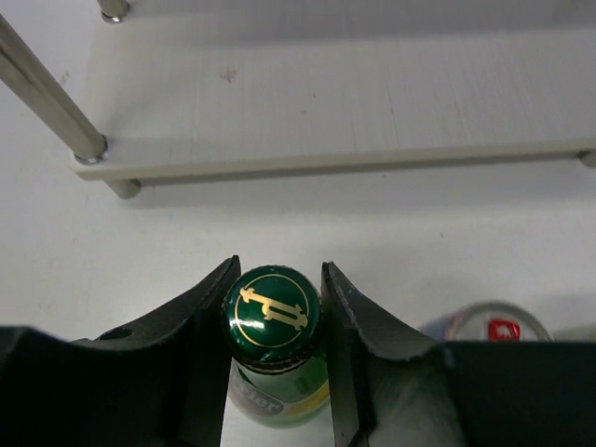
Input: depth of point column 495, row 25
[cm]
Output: 34.3
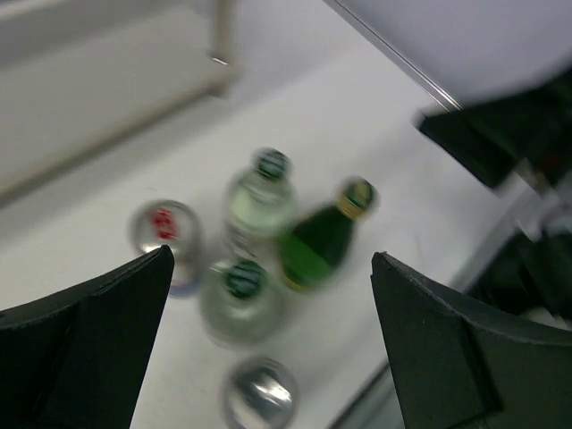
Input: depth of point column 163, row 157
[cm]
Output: 44.1
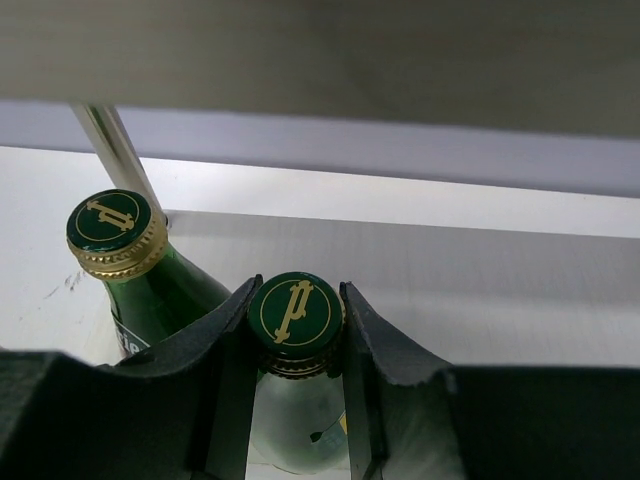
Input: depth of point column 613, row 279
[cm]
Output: 33.2
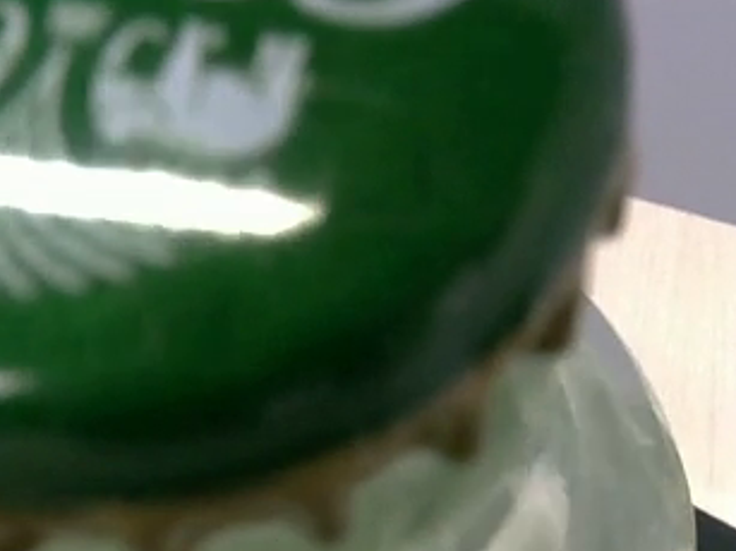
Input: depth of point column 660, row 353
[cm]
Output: 32.1
